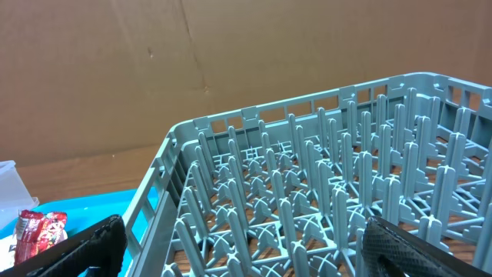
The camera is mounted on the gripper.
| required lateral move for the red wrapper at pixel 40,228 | left |
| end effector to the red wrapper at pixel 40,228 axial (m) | 0.201 |
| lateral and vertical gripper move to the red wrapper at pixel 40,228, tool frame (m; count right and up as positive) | [-0.301, -0.201] |
